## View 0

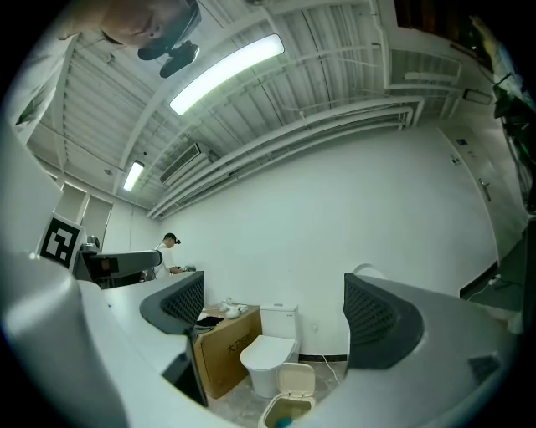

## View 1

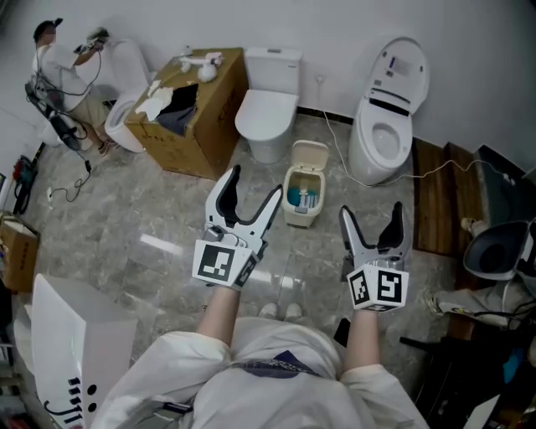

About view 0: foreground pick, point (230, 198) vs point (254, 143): point (254, 143)
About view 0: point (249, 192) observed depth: 191 cm
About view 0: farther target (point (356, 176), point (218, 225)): point (218, 225)
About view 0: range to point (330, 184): 138 cm
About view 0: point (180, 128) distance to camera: 141 cm
